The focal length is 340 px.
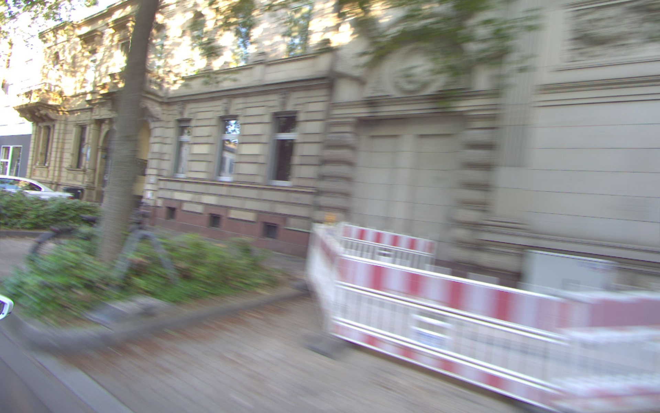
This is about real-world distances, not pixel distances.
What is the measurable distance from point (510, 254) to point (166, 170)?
12.1m

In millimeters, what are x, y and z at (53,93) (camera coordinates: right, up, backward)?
(-16638, 7052, -20265)

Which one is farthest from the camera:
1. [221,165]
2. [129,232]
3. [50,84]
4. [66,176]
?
[50,84]

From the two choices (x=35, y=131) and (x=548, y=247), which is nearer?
(x=548, y=247)

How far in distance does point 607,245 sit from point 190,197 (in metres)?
11.7

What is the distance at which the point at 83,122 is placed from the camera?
1750 cm

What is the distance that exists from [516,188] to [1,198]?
1263 cm

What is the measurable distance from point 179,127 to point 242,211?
5.11 meters

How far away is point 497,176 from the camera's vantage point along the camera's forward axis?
268 inches

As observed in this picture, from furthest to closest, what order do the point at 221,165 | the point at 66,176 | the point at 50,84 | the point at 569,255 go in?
1. the point at 50,84
2. the point at 66,176
3. the point at 221,165
4. the point at 569,255

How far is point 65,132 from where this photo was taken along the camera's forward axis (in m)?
18.7

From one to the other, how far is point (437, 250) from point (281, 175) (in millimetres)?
9393

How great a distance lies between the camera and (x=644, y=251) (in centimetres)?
558

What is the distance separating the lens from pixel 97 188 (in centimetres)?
1634

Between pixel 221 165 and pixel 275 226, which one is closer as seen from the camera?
pixel 275 226

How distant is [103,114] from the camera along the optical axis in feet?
51.5

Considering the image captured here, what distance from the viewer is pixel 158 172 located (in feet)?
43.5

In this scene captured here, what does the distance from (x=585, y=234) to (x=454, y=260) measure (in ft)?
7.65

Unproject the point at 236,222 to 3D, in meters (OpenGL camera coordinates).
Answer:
(-3.04, -0.20, -10.85)

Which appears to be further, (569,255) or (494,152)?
(494,152)

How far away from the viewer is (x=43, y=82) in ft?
67.5

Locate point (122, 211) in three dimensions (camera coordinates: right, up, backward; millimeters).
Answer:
(-2567, 56, -4173)

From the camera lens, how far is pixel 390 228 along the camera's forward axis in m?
8.46
